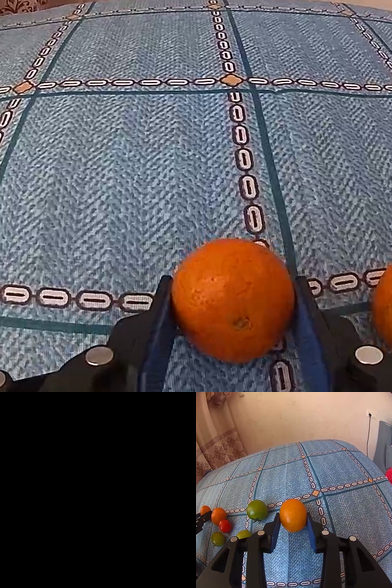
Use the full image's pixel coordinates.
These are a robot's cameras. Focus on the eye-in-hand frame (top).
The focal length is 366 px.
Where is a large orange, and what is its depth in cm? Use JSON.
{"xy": [234, 303], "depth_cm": 9.6}
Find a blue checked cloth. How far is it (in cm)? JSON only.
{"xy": [129, 175], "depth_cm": 15.7}
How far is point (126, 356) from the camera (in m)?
0.076
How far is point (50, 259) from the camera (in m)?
0.128
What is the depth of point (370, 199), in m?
0.159
